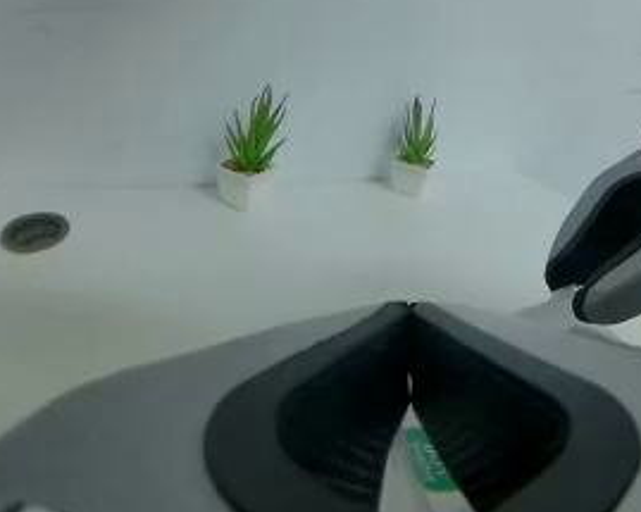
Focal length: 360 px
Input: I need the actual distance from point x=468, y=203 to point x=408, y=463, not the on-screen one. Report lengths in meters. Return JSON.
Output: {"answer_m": 0.382}
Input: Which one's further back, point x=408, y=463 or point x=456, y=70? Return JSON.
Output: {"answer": "point x=456, y=70"}
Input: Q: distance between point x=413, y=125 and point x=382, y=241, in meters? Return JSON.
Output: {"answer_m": 0.182}
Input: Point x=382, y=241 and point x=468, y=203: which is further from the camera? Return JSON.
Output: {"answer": "point x=468, y=203"}
